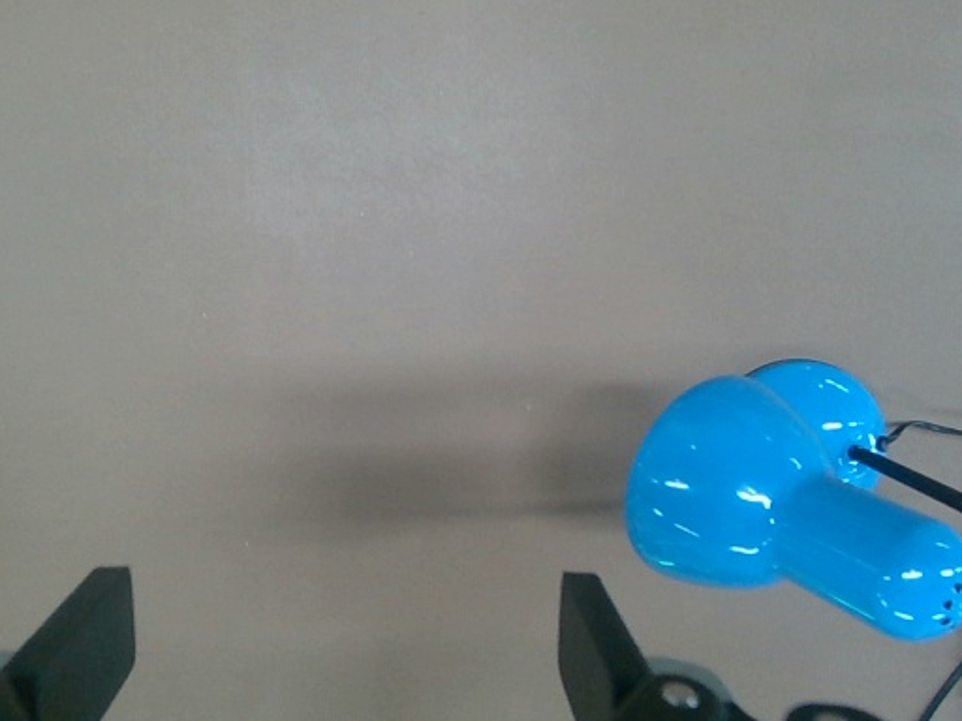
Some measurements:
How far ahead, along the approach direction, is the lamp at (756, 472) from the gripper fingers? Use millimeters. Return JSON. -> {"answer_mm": 179}
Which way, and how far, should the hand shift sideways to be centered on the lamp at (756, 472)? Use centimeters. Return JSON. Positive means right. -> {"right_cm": 18.2}
